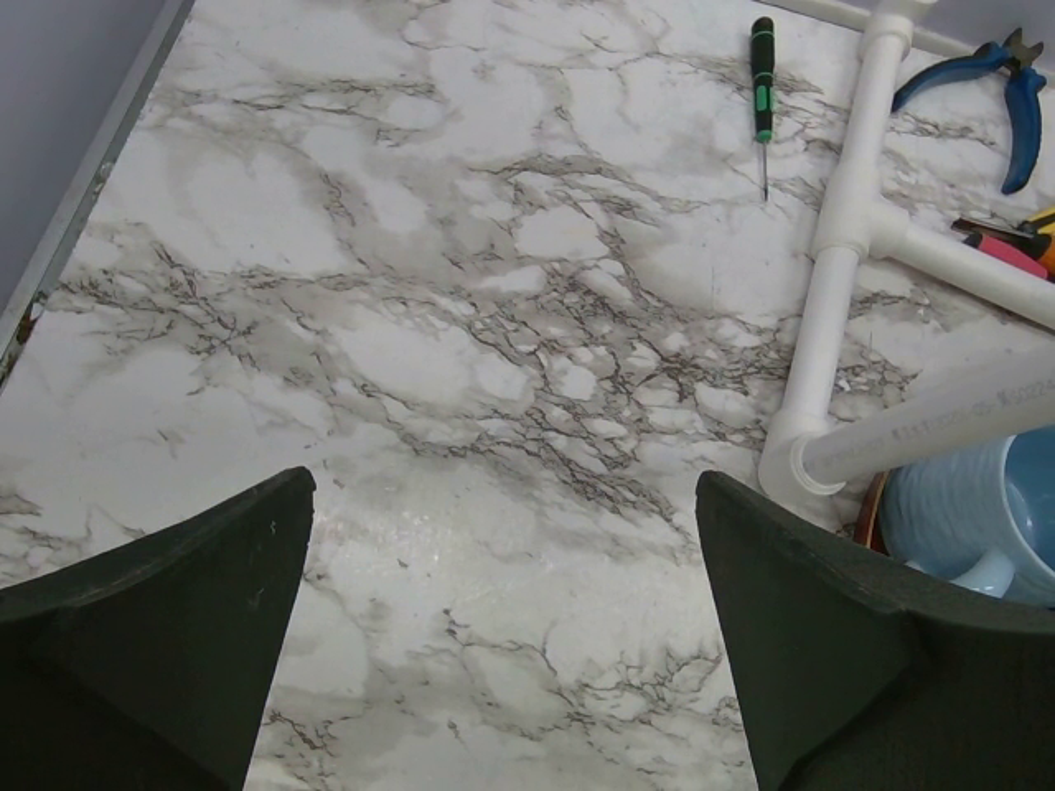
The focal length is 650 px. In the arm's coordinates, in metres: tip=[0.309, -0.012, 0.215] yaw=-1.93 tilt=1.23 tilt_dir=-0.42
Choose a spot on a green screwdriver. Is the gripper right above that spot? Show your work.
Green screwdriver: pixel (764, 58)
Going straight down, the gripper lands at: (457, 570)
Gap right in the picture ≈ 0.207 m
Gap up in the picture ≈ 0.360 m
Picture right, in the arm's axes = (cos(yaw), sin(yaw)) = (cos(-1.93), sin(-1.93)) = (-0.352, -0.936)
Picture up, in the arm's axes = (-sin(yaw), cos(yaw)) = (0.936, -0.352)
Move = gap right · picture right + gap up · picture up = 0.207 · (-0.352, -0.936) + 0.360 · (0.936, -0.352) = (0.264, -0.320) m
Goal = tip + move = (0.309, -0.012) + (0.264, -0.320) = (0.573, -0.332) m
Distance to move = √(0.264² + (-0.320)²) = 0.415 m
Lined up (within 0.02 m)? 0.415 ≥ 0.02, so no
